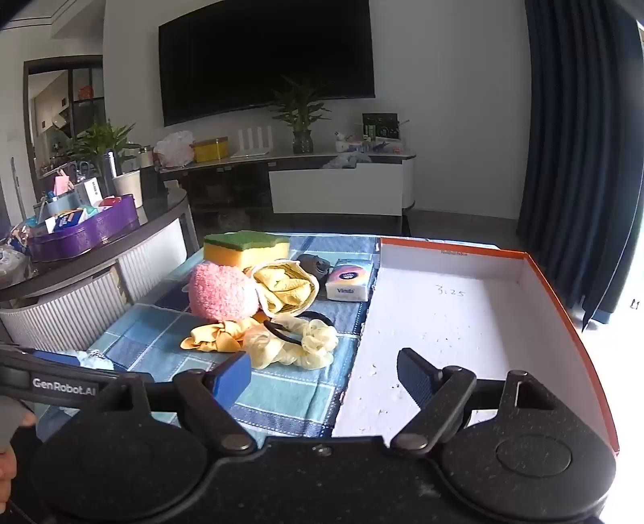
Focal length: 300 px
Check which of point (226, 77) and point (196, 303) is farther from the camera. point (226, 77)
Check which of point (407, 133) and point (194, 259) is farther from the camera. point (407, 133)
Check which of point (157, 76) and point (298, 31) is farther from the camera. point (157, 76)
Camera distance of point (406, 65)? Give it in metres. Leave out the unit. 1.23
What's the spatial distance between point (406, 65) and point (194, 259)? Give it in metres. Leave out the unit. 1.48
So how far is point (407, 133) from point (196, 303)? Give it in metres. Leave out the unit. 1.52
